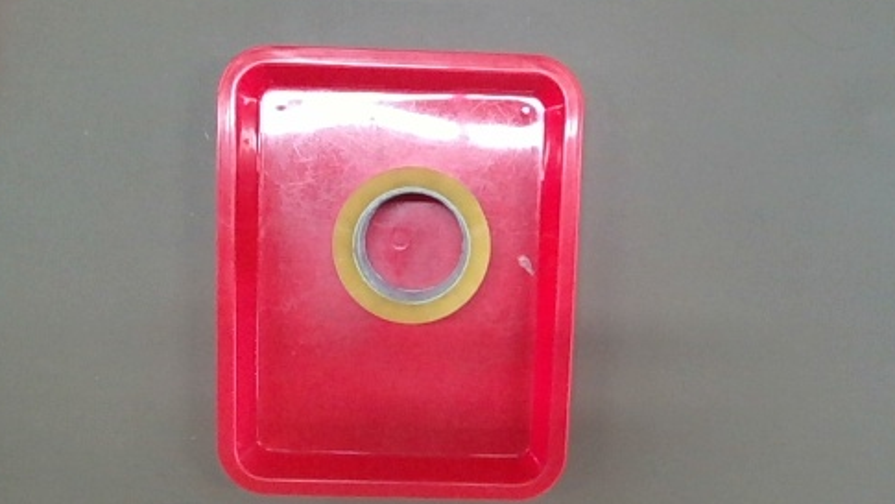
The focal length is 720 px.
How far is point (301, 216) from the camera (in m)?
0.549
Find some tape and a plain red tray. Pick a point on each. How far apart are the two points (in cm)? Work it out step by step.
Tape: pixel (412, 244), depth ≈ 55.3 cm
Plain red tray: pixel (246, 285), depth ≈ 53.9 cm
Gap across the image ≈ 12.8 cm
Depth gap = 55.3 − 53.9 = 1.4 cm
Distance = √(gap across the image² + depth gap²) = √(12.8² + 1.4²) = 12.9 cm
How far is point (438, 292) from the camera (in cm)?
54.1
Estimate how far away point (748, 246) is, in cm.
55.9
